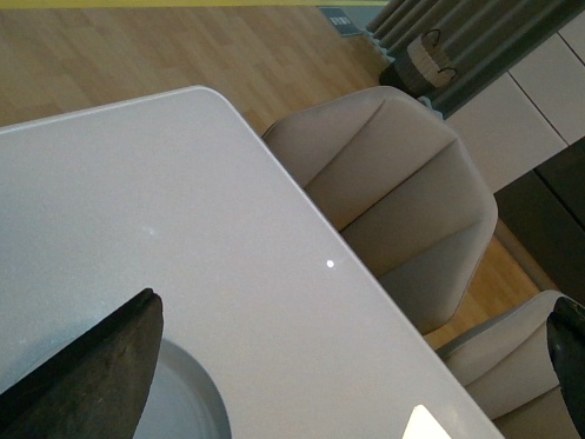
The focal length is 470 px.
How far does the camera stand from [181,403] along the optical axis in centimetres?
45.0

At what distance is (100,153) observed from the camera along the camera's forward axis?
1.890 feet

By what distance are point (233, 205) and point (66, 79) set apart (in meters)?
1.336

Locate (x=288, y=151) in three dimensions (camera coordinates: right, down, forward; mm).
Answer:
(-6, -125, 859)

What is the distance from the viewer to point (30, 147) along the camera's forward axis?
1.706 feet

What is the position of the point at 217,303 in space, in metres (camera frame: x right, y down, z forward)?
(-0.088, 0.098, 0.559)

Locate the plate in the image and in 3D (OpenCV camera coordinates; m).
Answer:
(187,427), at (-0.097, 0.192, 0.440)

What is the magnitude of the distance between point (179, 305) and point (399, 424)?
0.341 m

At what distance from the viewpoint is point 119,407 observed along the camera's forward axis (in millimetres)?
84

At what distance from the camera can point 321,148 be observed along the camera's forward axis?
2.871 ft

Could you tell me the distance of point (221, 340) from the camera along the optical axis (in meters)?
0.530

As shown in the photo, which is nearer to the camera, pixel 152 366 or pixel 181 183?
pixel 152 366

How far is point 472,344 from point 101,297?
0.627 metres

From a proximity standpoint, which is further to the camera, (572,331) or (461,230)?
(461,230)

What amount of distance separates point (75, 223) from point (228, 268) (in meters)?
0.187

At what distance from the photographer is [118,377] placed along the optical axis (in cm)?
8.2

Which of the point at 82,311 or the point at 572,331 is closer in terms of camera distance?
the point at 572,331

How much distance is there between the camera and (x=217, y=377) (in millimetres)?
499
